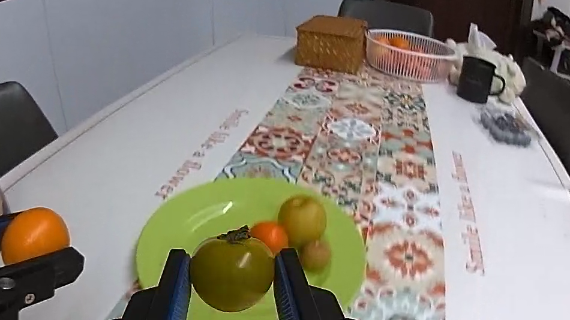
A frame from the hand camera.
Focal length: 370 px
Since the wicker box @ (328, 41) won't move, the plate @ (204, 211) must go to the right in the image to meet it.
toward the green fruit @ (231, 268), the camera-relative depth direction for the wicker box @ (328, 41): closer
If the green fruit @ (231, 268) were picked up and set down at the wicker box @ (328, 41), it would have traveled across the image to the right.
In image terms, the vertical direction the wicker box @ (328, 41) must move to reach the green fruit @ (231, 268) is down.
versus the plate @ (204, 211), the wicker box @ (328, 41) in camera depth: farther
